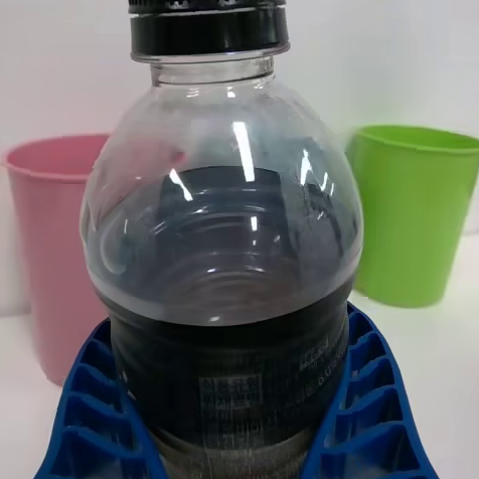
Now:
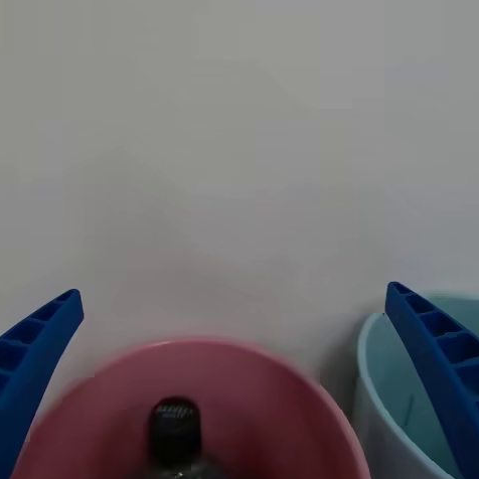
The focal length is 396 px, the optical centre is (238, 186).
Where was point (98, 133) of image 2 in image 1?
[55, 3]
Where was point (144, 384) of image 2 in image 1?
[81, 157]
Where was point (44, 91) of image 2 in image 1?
out of view
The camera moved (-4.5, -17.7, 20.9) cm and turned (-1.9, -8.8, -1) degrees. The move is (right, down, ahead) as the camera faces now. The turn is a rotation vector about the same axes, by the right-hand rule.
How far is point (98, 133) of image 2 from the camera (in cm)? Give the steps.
Match in image 1: (55, 3)
Lens distortion: small
With the camera's turn undone = (55, 3) rotated by (1.9, 8.8, 1) degrees = (125, -5)
Shift in y = -5 − 133 = -138 px
Pixels from centre = -5 − 186 = -191 px
Depth = (focal length × move down − pixels from centre × move ahead) ÷ shift = (396 × (-17.7) − (-191) × 20.9) ÷ (-138) = (-7009.2 − (-3991.9)) ÷ (-138) = -3017.3 ÷ (-138) = 21.9 cm
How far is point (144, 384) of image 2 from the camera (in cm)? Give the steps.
Match in image 1: (81, 157)
Lens distortion: small
With the camera's turn undone = (81, 157) rotated by (1.9, 8.8, 1) degrees = (148, 143)
Shift in y = 143 − 384 = -241 px
Pixels from centre = 143 − 186 = -43 px
Depth = (focal length × move down − pixels from centre × move ahead) ÷ shift = (396 × (-17.7) − (-43) × 20.9) ÷ (-241) = (-7009.2 − (-898.7)) ÷ (-241) = -6110.5 ÷ (-241) = 25.4 cm
